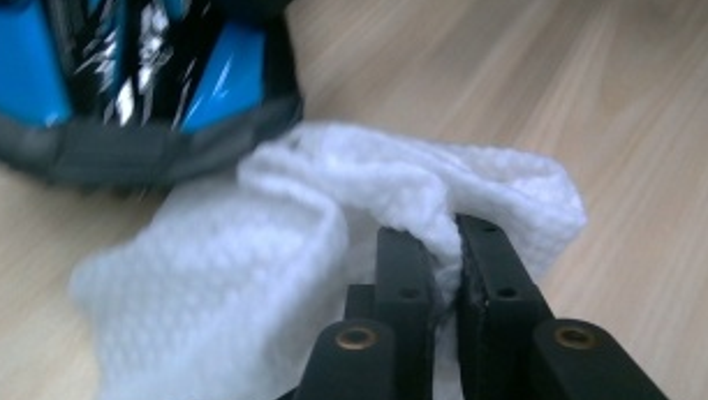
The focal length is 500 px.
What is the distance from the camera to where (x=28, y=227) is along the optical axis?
4.57 inches

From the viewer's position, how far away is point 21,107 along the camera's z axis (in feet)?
0.319

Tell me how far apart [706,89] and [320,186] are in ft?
0.501

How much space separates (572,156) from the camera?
0.479 feet

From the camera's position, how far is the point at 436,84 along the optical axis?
0.487 feet

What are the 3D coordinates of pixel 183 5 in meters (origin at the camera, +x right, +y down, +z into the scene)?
(-0.035, -0.041, 0.110)

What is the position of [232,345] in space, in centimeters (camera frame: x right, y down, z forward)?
(-2.1, 2.5, 8.7)

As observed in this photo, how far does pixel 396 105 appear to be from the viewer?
0.144m

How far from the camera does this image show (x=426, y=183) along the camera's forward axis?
0.083m

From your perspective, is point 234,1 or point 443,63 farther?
point 443,63

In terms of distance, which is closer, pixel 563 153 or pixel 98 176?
pixel 98 176

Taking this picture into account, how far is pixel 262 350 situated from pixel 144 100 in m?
0.053

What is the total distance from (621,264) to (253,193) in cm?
10.3

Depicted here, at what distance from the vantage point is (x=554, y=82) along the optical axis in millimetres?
156

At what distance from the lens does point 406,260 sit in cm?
7.8

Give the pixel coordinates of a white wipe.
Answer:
(281, 285)

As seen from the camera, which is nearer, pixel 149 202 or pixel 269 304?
pixel 269 304
